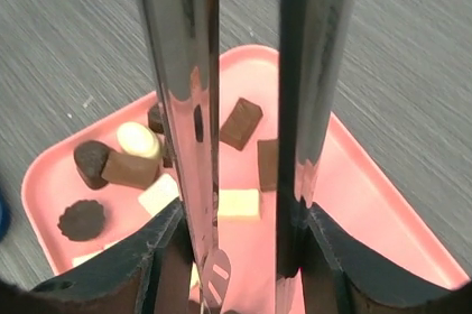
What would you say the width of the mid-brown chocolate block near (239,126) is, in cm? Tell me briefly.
Maybe 2.1 centimetres.

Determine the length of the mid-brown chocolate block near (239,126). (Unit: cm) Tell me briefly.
About 3.5 centimetres, I think.

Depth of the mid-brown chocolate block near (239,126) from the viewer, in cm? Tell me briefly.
That's 31.8 centimetres.

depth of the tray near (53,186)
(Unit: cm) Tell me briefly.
Roughly 31.5 centimetres from the viewpoint.

